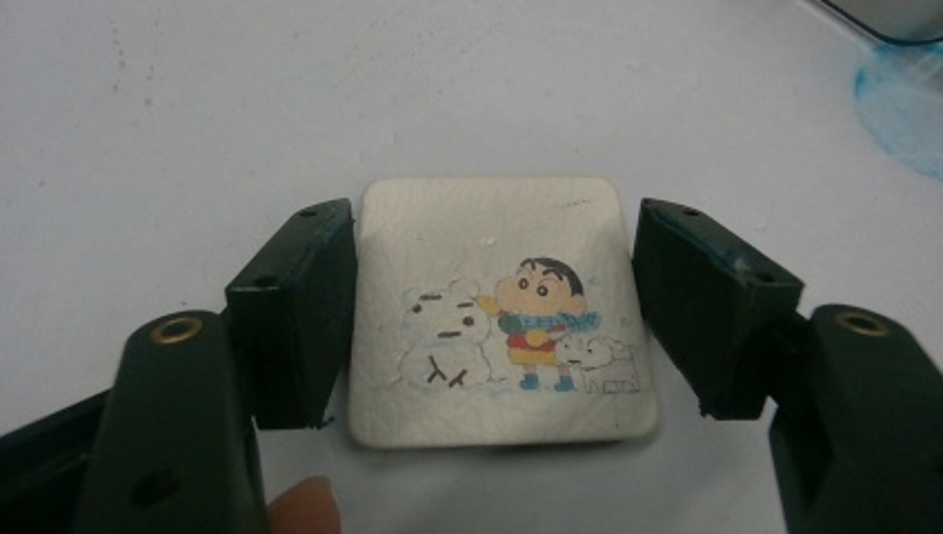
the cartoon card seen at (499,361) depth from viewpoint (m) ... 0.093
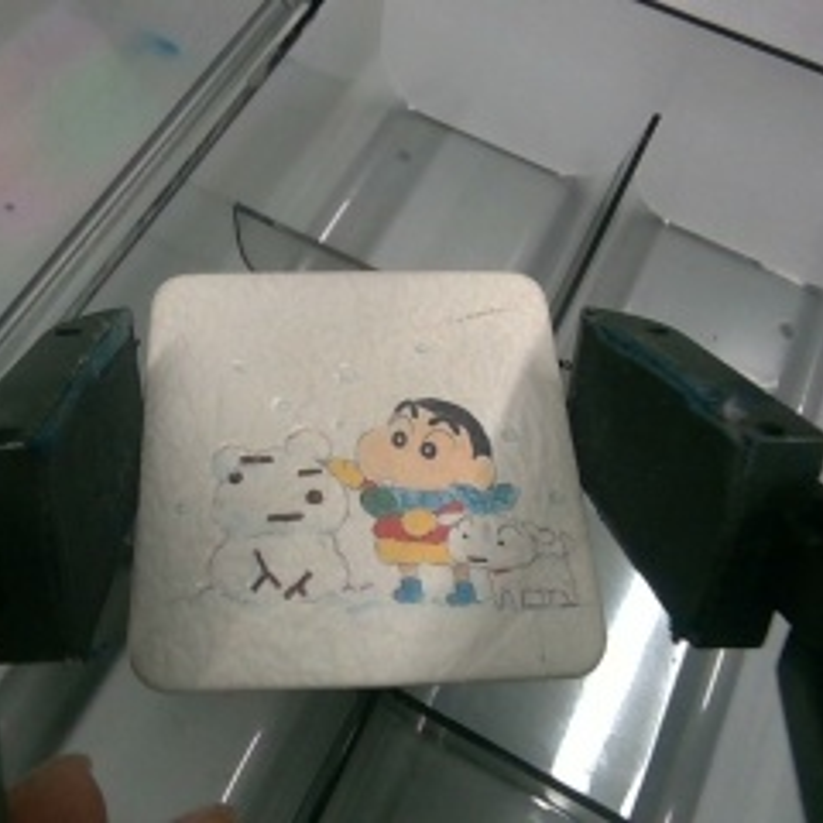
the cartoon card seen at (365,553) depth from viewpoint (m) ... 0.085
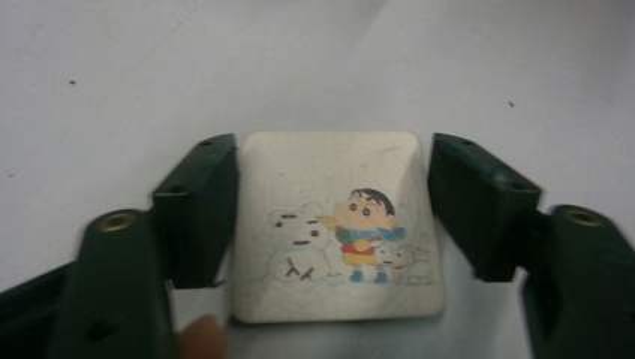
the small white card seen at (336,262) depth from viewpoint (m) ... 0.090
